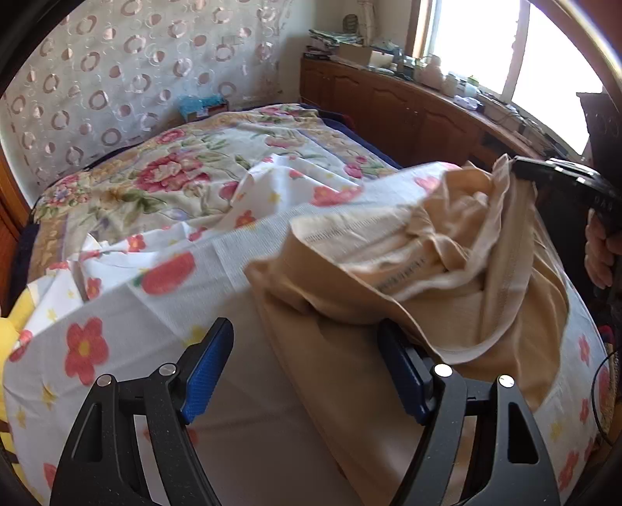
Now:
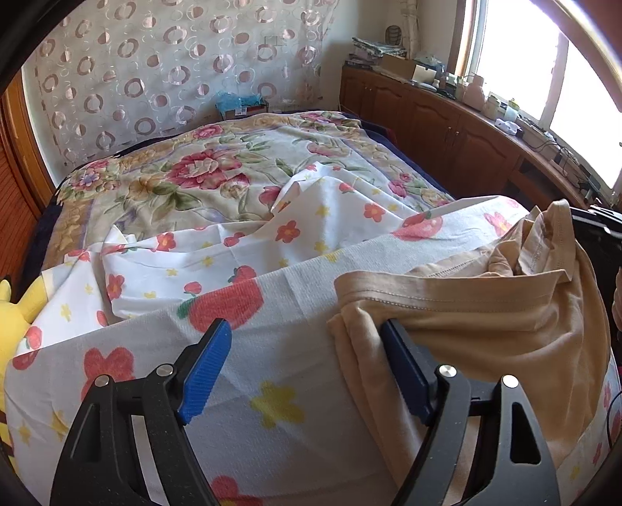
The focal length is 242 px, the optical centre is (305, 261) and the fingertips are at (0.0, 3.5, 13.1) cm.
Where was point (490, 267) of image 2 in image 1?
[410, 221]
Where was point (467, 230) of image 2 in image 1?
[391, 193]
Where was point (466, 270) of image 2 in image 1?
[377, 223]
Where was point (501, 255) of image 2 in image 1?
[424, 211]
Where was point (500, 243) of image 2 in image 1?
[425, 200]
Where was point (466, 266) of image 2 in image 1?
[378, 220]
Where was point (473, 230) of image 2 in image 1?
[397, 193]
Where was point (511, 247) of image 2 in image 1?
[436, 203]
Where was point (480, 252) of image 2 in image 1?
[399, 207]
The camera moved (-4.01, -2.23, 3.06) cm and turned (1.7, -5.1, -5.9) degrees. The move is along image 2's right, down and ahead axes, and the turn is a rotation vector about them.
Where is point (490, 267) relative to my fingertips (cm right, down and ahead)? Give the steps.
Same point in image 1: (410, 221)
Lens distortion: too large to triangulate
Estimated depth ≈ 14.4 cm
Right of the camera ≈ 14.1 cm
Down from the camera ≈ 0.4 cm
Offset = (right, down, depth) − fingertips = (14.1, 0.4, 14.4) − (0.0, 3.5, 13.1) = (14.1, -3.1, 1.3) cm
If I closed now, would that point be between the fingertips? no
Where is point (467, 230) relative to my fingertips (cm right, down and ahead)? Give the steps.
Same point in image 1: (391, 193)
Lens distortion: too large to triangulate
Estimated depth ≈ 18.9 cm
Right of the camera ≈ 15.3 cm
Down from the camera ≈ -3.0 cm
Offset = (right, down, depth) − fingertips = (15.3, -3.0, 18.9) − (0.0, 3.5, 13.1) = (15.3, -6.5, 5.8) cm
If I closed now, would that point be between the fingertips? no
